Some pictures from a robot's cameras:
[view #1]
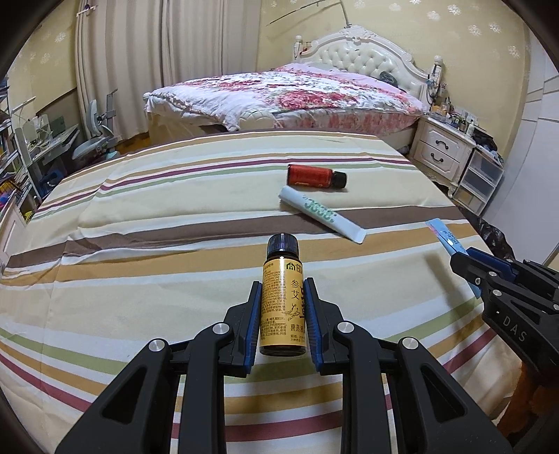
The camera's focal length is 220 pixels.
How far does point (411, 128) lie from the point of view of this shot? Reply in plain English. The camera is 52.1 inches from point (411, 128).
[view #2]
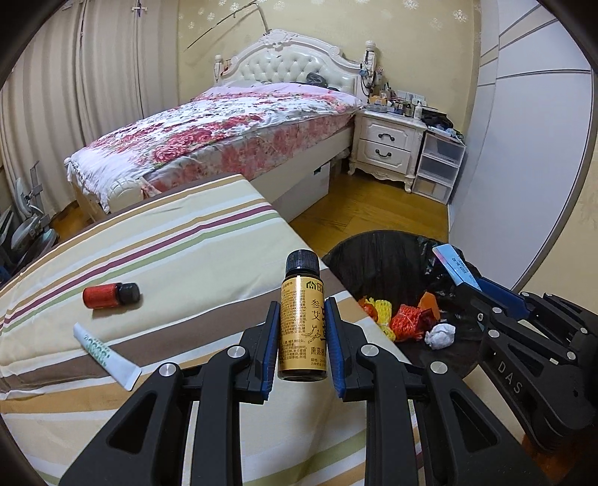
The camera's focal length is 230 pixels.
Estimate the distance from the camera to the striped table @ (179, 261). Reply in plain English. It's 8.6 inches away.
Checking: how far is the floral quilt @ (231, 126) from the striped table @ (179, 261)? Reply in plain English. My estimate is 25.8 inches.
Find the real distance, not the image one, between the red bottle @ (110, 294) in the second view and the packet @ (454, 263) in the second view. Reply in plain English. roughly 12.3 inches
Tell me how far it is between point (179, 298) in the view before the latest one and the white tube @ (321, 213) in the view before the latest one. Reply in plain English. Around 5.8 inches.
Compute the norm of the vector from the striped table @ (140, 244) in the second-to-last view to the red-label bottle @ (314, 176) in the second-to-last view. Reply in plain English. Close to 8.0 inches.
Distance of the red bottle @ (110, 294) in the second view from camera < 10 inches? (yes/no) yes
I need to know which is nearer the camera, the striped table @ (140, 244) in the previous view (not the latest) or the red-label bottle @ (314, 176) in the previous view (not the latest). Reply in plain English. Looks like the striped table.
